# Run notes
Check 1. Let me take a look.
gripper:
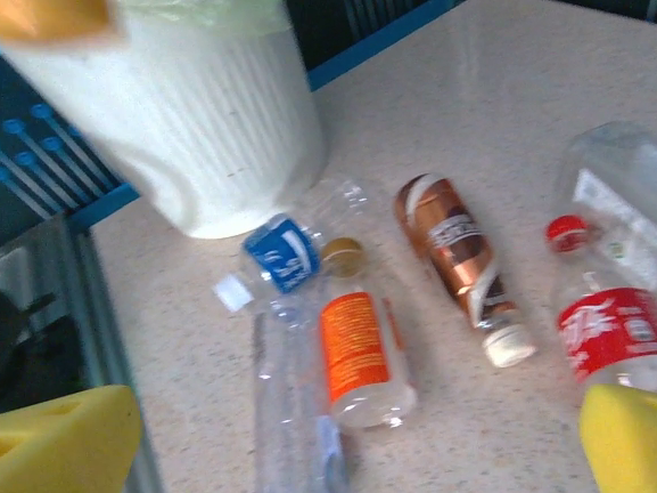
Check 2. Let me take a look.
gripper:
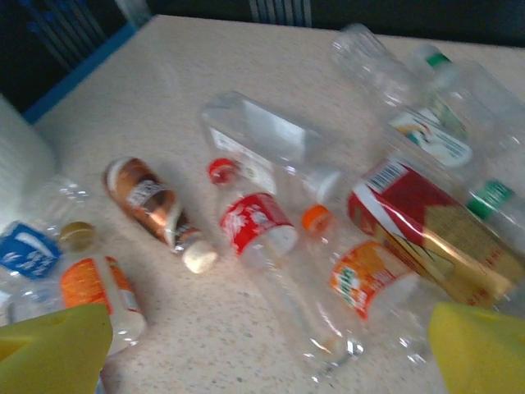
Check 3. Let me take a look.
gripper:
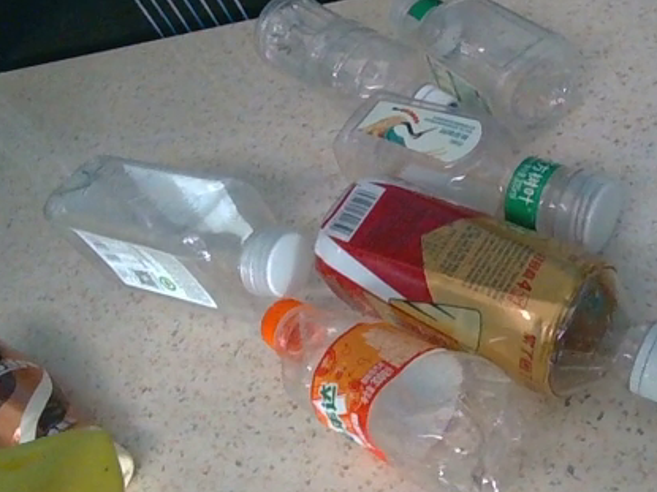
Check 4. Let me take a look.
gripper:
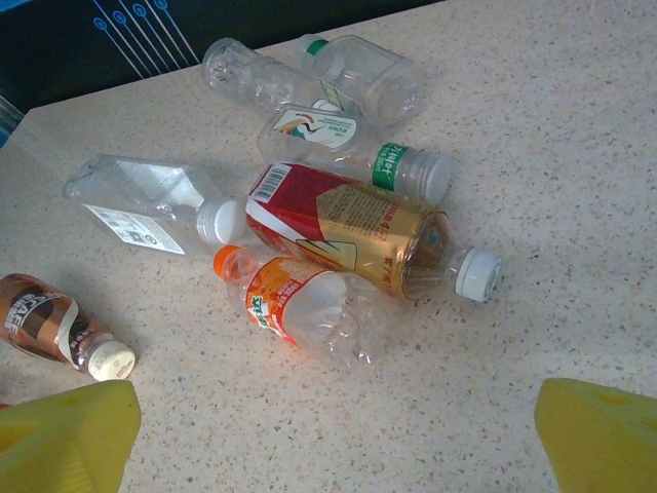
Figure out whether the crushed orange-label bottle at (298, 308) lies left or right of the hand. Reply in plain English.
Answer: Left.
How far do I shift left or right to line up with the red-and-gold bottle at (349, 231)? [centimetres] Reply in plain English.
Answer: Should be 1.0 centimetres to the right.
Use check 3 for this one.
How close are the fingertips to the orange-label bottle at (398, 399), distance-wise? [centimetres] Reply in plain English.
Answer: About 16.3 centimetres from the orange-label bottle at (398, 399).
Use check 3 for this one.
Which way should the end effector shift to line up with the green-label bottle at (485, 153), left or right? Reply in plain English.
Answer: Looks like right.
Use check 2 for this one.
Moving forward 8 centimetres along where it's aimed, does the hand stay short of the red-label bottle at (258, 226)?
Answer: yes
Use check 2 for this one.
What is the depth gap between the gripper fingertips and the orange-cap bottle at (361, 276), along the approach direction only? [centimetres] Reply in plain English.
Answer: Roughly 12.8 centimetres.
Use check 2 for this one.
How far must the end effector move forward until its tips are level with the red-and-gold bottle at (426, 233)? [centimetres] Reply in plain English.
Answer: The red-and-gold bottle at (426, 233) is 14.3 centimetres ahead.
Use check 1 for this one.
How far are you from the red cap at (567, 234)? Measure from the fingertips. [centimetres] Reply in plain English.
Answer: Around 29.1 centimetres, I'd say.
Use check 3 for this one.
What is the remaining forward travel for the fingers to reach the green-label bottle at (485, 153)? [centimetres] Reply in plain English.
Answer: 24.1 centimetres more.
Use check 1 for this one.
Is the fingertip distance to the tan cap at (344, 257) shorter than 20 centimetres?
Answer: no
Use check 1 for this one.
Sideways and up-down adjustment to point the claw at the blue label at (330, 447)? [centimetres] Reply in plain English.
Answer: Slide 1.6 centimetres to the left and 18.2 centimetres down.
